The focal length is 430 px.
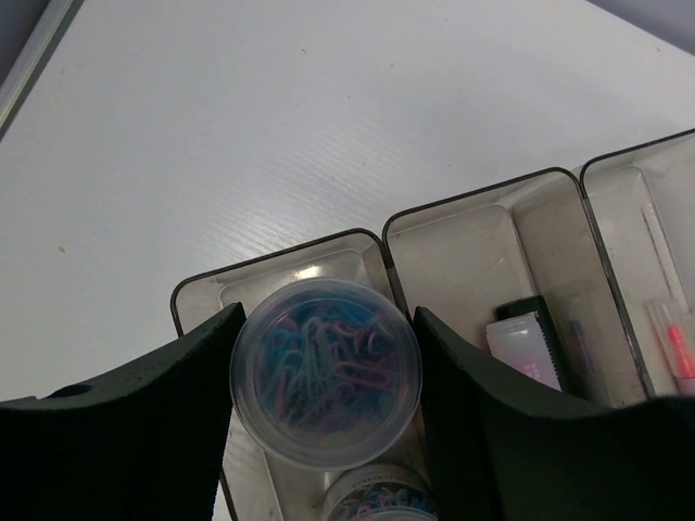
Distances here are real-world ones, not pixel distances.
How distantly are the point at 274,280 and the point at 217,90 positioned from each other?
0.101 m

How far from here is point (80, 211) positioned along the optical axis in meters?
0.208

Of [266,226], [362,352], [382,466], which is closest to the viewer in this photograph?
[362,352]

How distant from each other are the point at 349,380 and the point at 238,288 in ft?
0.322

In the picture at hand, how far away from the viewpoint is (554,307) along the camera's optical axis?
20.9cm

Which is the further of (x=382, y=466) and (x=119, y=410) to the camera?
(x=382, y=466)

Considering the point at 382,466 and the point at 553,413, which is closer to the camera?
the point at 553,413

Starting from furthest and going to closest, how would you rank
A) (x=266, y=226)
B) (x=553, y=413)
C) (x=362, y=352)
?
1. (x=266, y=226)
2. (x=362, y=352)
3. (x=553, y=413)

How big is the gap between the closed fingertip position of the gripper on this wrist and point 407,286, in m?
0.071

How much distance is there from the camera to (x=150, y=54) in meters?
0.215

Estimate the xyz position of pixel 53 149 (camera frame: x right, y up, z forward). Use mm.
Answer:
(-146, 57, 210)

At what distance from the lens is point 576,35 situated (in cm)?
22.4

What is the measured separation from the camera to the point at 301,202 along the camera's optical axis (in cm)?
21.2

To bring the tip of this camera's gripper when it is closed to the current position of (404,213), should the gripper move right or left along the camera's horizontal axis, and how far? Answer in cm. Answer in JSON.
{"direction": "right", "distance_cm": 3.5}

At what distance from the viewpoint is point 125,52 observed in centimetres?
21.5

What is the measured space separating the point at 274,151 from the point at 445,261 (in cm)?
10.2

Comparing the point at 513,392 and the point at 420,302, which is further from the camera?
the point at 420,302

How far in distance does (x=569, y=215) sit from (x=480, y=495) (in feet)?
0.591

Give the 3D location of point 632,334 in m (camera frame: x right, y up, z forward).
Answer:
(0.145, -0.036, 0.213)

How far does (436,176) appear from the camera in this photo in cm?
21.6

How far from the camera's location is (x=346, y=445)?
0.412 ft

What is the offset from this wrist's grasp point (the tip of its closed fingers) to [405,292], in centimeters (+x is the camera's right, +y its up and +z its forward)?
(3.5, 0.3, 6.1)

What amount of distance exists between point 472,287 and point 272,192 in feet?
0.363

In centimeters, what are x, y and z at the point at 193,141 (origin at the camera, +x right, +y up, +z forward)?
(-7.6, 6.1, 21.3)

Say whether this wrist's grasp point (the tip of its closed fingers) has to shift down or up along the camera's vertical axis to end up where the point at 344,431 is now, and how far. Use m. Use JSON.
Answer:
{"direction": "down", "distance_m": 0.032}

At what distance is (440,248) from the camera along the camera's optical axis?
212 millimetres

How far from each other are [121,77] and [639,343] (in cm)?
29.6
